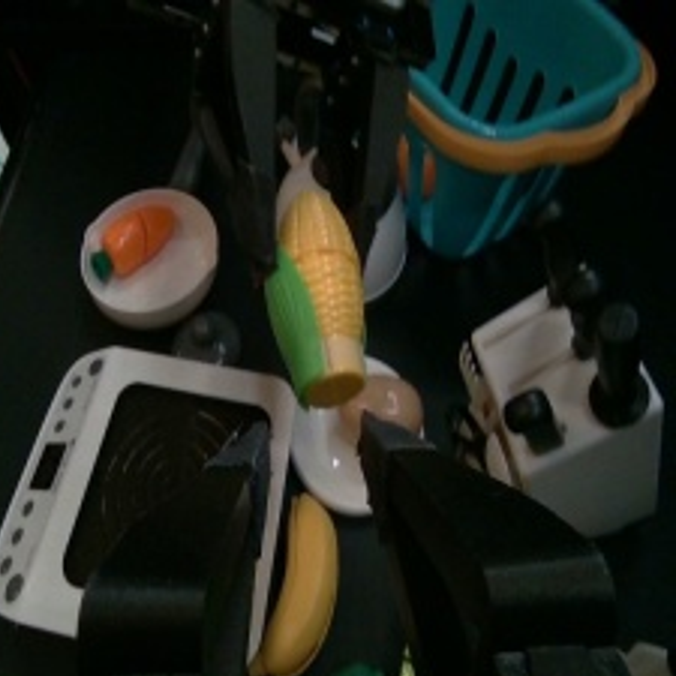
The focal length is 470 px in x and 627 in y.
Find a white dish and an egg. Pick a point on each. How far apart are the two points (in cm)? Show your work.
White dish: at (178, 277), depth: about 39.9 cm
Egg: at (392, 398), depth: about 32.0 cm
Offset across the image: about 18.0 cm
Depth offset = 39.9 - 32.0 = 7.9 cm
Total distance = sqrt(offset across the image^2 + depth offset^2) = sqrt(18.0^2 + 7.9^2) = 19.7 cm
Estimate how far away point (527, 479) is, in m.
0.228
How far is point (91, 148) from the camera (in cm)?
50.9
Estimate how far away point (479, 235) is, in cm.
37.7
